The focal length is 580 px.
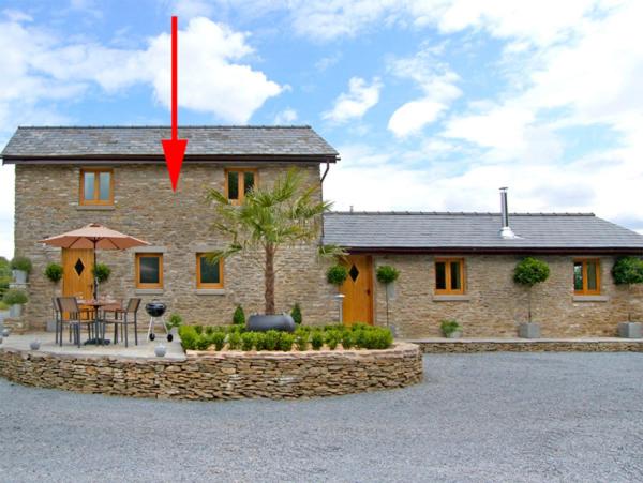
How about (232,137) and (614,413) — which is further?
(232,137)

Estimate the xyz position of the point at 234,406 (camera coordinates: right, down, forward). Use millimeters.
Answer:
(-1461, 2760, 9742)

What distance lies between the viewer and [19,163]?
17.0 metres

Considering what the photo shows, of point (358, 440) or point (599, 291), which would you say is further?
point (599, 291)

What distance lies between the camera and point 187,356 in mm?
10539

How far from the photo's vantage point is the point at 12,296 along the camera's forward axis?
52.3ft

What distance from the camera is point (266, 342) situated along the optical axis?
11.1 metres

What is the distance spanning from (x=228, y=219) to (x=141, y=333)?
13.4 ft

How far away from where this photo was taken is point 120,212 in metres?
17.2

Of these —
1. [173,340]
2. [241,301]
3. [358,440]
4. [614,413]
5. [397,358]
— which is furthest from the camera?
[241,301]

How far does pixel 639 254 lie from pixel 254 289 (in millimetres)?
12645

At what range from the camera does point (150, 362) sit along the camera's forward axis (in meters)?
10.5

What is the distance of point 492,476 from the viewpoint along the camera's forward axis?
6.17 metres

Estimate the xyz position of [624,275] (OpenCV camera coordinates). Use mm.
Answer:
(9591, 1086, 18453)

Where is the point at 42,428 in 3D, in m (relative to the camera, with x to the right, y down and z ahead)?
(-3.85, 2.59, 8.04)

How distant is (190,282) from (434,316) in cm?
750

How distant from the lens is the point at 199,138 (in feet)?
59.8

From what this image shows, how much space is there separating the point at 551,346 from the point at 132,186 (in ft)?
43.4

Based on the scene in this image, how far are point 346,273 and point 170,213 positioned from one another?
5.54 metres

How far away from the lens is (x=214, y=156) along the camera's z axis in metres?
17.2

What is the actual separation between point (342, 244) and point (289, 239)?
8.91 ft

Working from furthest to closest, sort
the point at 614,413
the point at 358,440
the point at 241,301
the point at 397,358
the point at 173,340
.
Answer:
the point at 241,301 > the point at 173,340 > the point at 397,358 > the point at 614,413 > the point at 358,440
